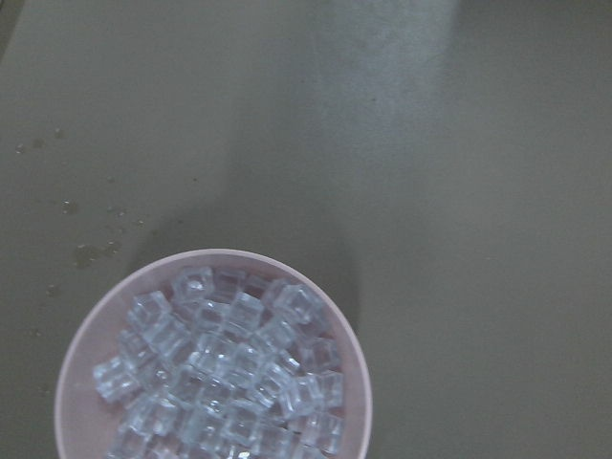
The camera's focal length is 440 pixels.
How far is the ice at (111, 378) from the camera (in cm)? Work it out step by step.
Real size ≈ 2.8 cm
Edges: (102, 363), (124, 397)
Apparent size = sqrt((124 - 102)^2 + (397 - 363)^2) = 40 px
Distance from the camera = focal length * real size / apparent size = 440 * 2.8 / 40 = 30.8 cm
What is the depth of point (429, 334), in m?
0.374
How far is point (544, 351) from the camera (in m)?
0.370
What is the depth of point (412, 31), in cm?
40.2
